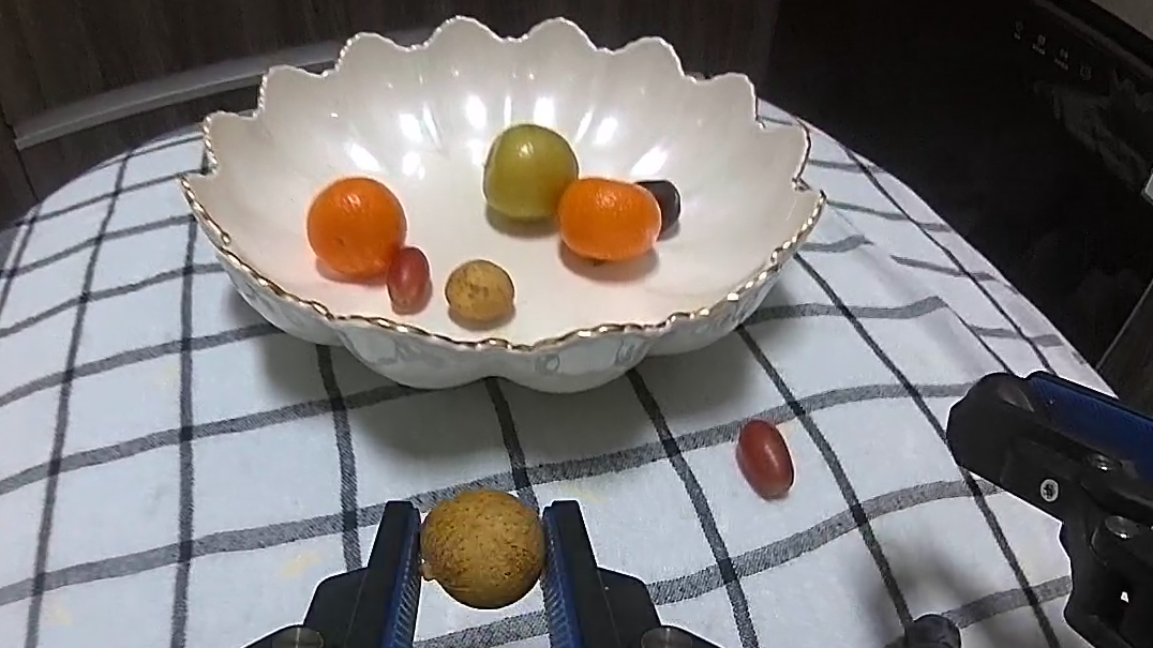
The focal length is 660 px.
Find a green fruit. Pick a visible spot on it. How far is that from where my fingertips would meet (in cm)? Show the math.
Where the fingertips would meet: at (478, 527), depth: about 13.1 cm
Green fruit: at (532, 164), depth: about 29.2 cm
Ahead = object depth - fingertip depth = 29.2 - 13.1 = 16.1 cm
Right of the fingertips: about 2.4 cm
Down from the fingertips: about -12.2 cm
Total distance = sqrt(ahead^2 + right^2 + down^2) = sqrt(16.1^2 + 2.4^2 + (-12.2)^2) = 20.3 cm
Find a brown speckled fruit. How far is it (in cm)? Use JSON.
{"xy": [484, 551], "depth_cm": 10.7}
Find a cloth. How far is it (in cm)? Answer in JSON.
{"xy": [133, 487], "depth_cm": 22.2}
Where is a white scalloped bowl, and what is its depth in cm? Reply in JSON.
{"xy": [407, 116], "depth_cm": 36.8}
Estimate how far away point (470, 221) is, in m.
0.324
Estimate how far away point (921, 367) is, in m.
0.253
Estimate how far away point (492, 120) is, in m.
0.378
